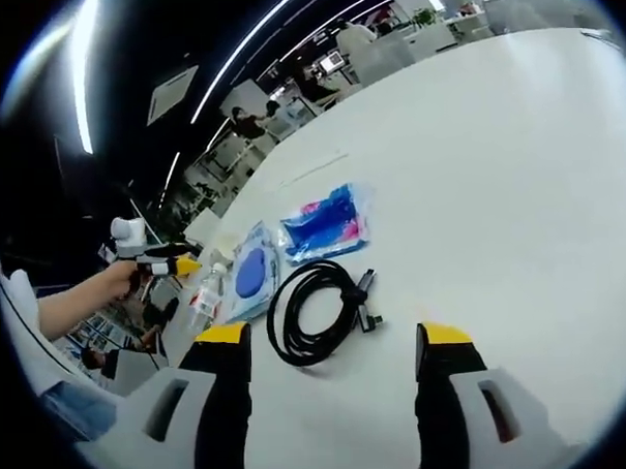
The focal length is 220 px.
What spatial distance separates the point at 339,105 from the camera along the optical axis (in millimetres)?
852

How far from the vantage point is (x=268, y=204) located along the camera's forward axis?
1.880ft

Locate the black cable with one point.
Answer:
(316, 312)

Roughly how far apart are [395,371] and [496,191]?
180 millimetres

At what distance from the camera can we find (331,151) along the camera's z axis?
19.67 inches

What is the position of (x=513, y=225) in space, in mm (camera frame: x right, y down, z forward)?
(160, -6, 120)

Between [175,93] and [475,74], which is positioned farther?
[175,93]

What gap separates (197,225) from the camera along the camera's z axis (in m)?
2.22

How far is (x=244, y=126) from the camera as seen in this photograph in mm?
3385

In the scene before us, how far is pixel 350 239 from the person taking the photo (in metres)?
0.25

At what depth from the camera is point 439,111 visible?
11.41 inches

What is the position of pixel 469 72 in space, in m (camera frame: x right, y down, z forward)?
(0.351, -0.374, 0.297)

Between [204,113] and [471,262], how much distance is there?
6.22 meters

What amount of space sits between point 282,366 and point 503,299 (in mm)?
215

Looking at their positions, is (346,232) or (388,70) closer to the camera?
(346,232)

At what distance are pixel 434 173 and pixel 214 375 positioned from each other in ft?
0.89

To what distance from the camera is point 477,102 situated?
0.749 feet

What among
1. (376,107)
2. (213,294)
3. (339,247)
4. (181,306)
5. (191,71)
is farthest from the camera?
(191,71)
